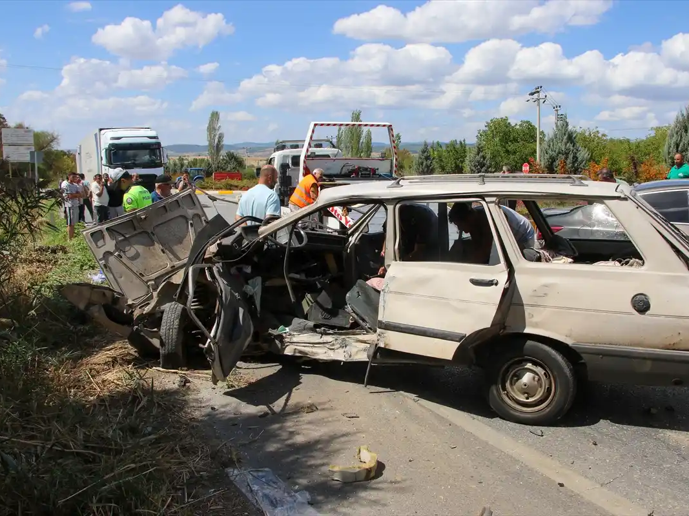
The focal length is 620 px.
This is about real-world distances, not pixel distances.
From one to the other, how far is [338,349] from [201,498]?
73.3 inches

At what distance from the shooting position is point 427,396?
4914mm

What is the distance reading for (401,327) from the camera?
4.41 meters

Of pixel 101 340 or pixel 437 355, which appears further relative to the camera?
pixel 101 340

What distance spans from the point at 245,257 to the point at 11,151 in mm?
2052

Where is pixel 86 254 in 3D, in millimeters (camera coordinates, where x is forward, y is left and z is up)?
(10812, 4475, 62)

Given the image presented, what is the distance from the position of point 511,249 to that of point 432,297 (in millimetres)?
645

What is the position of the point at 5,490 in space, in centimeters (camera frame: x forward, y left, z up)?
(287, 156, -107)

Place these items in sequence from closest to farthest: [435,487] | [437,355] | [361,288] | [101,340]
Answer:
[435,487]
[437,355]
[361,288]
[101,340]

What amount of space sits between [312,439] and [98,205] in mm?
10515

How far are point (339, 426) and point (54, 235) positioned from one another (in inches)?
393

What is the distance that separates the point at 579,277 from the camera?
13.5ft

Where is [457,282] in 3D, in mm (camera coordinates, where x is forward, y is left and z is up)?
(4285, -790, -169)

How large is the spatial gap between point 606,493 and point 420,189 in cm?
241

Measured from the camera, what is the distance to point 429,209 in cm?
501

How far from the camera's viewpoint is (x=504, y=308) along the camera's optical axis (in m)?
4.15

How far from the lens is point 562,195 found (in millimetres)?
4238

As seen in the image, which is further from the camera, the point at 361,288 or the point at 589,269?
the point at 361,288

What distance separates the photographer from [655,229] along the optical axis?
4.08m

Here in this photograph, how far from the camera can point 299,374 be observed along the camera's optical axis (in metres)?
5.38

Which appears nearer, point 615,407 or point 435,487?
point 435,487

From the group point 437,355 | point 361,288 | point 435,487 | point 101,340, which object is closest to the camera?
point 435,487

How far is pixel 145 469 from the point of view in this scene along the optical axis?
3.48 metres
